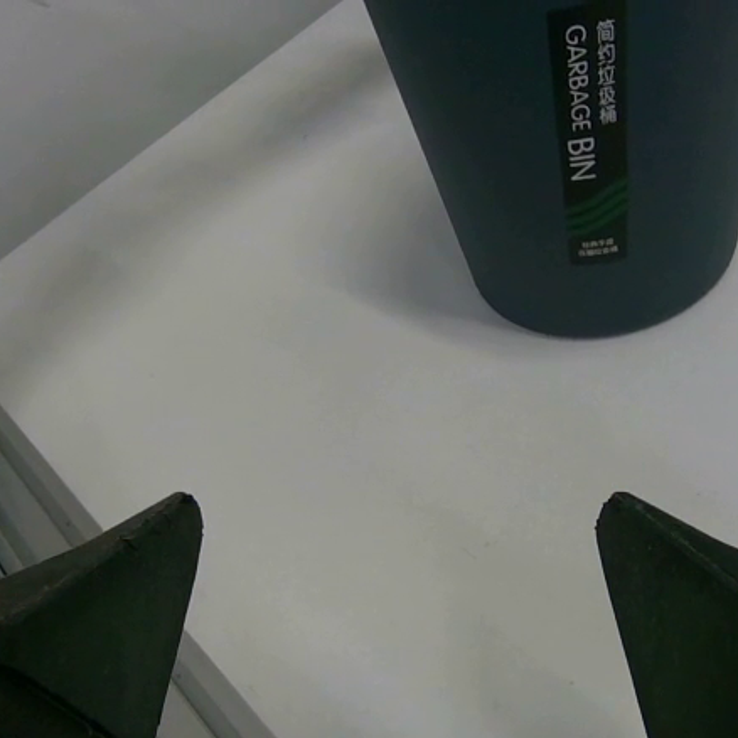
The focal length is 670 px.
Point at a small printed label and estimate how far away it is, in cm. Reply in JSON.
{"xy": [588, 42], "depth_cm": 22.9}
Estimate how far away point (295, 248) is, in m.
0.49
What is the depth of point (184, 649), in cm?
32.1
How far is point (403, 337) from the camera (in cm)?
40.1
